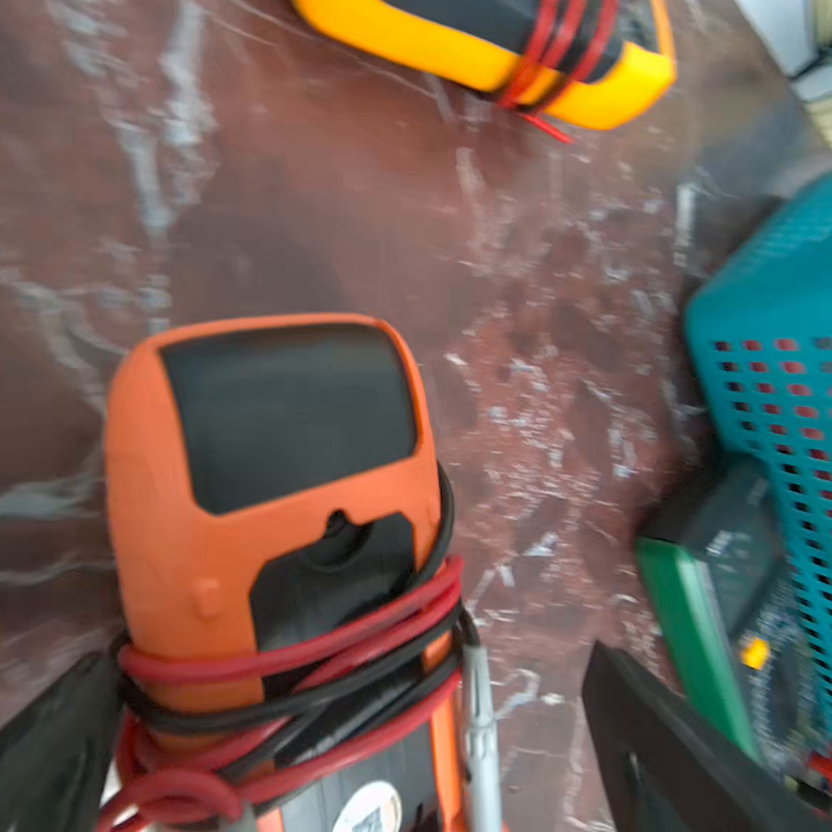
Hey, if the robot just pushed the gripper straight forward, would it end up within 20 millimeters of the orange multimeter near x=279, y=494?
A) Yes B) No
B
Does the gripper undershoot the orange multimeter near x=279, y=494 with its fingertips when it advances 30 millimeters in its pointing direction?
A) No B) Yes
A
